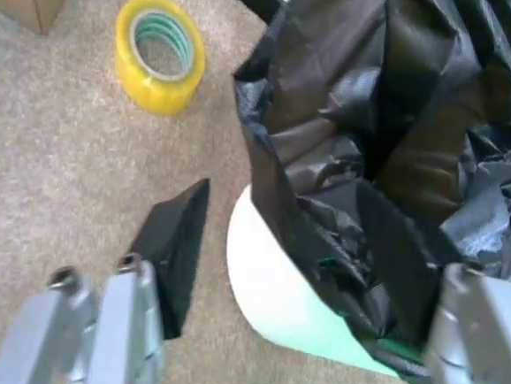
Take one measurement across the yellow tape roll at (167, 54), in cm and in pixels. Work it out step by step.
True span ≈ 12.1 cm
Edges: (116, 54), (204, 54)
Span in the image = 204 − 116 = 88 px
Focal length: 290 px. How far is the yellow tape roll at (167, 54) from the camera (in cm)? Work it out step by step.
Distance = focal length × true span / span in the image = 290 × 12.1 / 88 = 39.9 cm
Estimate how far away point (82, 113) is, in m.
0.372
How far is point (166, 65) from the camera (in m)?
0.444
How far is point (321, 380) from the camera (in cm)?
46.9
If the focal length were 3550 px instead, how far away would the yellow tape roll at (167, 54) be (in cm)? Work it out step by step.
Distance = focal length × true span / span in the image = 3550 × 12.1 / 88 = 488.1 cm
